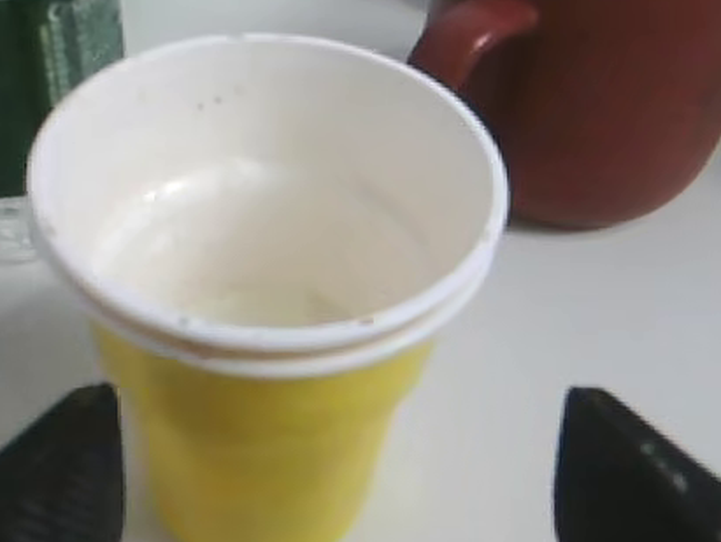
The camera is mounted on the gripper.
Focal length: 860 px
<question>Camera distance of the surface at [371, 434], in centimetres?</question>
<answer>14.4</answer>
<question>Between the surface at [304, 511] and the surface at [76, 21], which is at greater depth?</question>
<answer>surface at [76, 21]</answer>
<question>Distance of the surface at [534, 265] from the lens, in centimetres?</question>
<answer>23.8</answer>
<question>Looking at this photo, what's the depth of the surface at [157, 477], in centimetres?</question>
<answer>15.9</answer>
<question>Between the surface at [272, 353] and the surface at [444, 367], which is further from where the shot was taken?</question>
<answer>surface at [444, 367]</answer>
